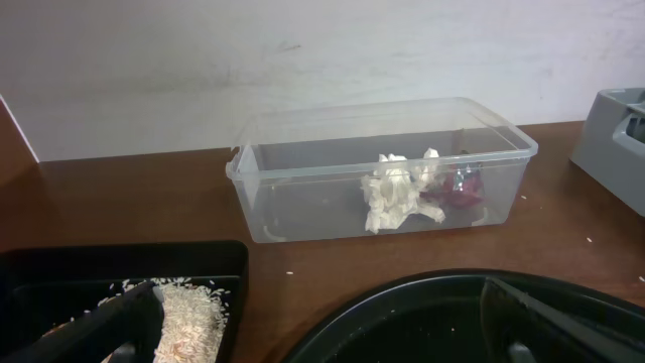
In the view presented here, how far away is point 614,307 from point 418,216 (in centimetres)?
17.2

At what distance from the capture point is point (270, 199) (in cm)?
32.8

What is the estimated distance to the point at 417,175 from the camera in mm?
323

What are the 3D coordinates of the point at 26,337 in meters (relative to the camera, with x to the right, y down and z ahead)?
(-0.256, 0.134, 0.281)

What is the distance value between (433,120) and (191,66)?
0.401 m

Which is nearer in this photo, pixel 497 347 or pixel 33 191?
pixel 497 347

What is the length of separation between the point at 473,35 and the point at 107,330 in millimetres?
615

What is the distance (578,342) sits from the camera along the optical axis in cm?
6.0

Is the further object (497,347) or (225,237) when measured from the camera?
(225,237)

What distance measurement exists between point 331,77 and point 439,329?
431 millimetres

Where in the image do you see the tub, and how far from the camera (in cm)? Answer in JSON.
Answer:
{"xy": [302, 192], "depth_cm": 32.3}

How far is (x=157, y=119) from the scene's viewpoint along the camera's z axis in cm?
58.6

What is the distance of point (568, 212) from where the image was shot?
0.387 meters

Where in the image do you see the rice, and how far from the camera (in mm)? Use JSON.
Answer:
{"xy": [191, 313], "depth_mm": 282}

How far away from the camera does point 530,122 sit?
0.612 meters

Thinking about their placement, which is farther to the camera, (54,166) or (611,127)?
(54,166)

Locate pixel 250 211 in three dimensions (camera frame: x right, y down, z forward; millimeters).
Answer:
(-75, 29, 338)

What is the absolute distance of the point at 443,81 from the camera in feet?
1.871

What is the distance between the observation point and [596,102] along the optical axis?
1.449 feet
